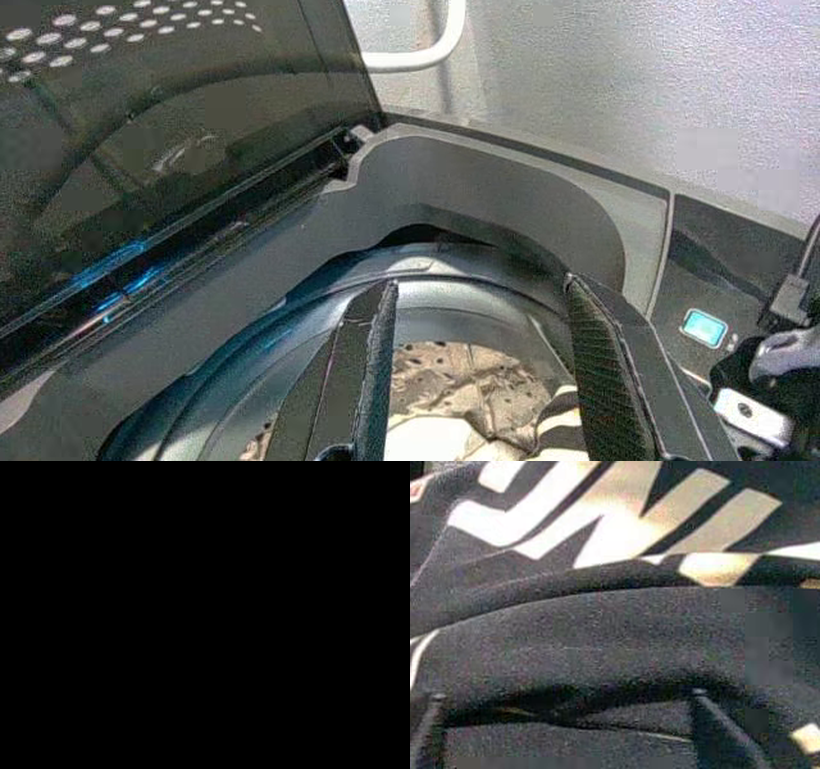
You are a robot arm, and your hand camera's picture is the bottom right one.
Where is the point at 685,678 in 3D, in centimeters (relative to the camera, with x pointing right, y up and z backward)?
(1.2, -1.1, -11.3)

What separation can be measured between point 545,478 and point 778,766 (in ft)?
0.343

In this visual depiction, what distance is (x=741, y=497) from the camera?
16.2 cm

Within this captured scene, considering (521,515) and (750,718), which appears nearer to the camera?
(750,718)

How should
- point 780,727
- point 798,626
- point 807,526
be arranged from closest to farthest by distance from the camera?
1. point 780,727
2. point 798,626
3. point 807,526

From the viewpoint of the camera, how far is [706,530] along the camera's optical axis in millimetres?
153

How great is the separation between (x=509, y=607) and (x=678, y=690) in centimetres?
3.8

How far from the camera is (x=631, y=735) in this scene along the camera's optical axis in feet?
0.365

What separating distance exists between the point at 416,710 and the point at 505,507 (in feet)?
0.287

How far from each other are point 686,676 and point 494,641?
37mm

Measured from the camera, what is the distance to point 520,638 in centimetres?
11.7

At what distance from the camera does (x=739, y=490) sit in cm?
16.3

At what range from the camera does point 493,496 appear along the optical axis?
0.169 meters

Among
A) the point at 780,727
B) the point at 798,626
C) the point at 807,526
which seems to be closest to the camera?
the point at 780,727

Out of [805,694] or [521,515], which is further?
[521,515]

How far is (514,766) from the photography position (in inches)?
4.31

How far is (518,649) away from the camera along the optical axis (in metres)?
0.115

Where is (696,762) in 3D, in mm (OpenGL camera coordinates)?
(13, -25, -106)

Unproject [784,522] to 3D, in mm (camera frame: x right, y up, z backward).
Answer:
(40, 22, -156)

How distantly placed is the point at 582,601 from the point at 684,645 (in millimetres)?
21

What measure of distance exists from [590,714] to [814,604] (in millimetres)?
51

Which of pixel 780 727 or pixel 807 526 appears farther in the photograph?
pixel 807 526

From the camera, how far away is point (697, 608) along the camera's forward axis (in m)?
0.119
